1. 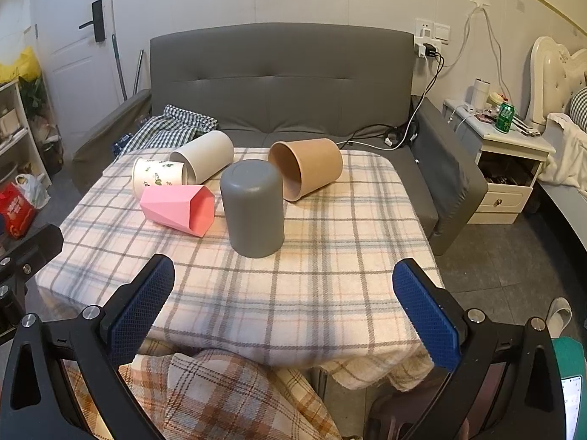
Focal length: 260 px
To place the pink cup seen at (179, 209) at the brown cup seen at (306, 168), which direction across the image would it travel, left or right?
right
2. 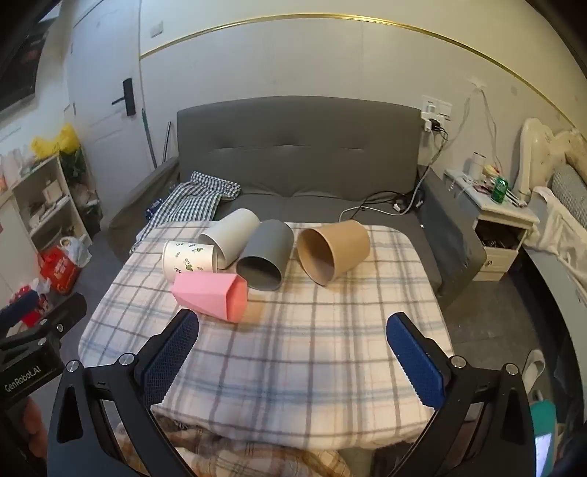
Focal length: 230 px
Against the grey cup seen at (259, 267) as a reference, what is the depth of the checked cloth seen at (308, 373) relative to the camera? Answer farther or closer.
closer
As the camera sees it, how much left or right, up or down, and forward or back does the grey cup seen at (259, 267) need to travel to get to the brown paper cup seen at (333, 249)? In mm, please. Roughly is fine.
right: 106 millimetres, up: 29 millimetres and back: 62 millimetres
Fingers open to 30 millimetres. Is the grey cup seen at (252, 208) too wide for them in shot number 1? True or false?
true
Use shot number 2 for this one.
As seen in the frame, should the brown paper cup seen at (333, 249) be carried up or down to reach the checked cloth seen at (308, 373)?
down
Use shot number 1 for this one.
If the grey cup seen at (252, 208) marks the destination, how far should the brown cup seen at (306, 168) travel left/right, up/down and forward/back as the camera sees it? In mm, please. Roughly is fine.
left: 61 millimetres, down: 45 millimetres and back: 84 millimetres
